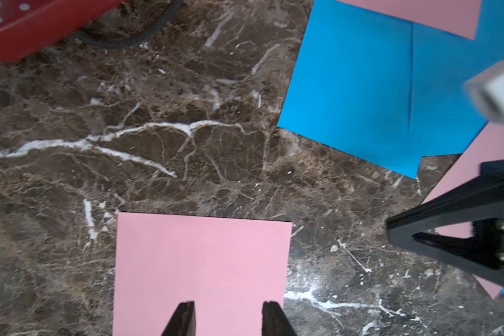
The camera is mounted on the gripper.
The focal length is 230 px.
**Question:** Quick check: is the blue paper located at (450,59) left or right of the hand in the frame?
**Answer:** Right

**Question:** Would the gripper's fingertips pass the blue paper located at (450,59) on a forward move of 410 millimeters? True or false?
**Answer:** True

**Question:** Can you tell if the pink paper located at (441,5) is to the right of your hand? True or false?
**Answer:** True

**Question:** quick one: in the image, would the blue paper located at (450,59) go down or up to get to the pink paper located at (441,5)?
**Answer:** Up

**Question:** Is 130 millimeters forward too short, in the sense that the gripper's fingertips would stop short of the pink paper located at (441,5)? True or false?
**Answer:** True

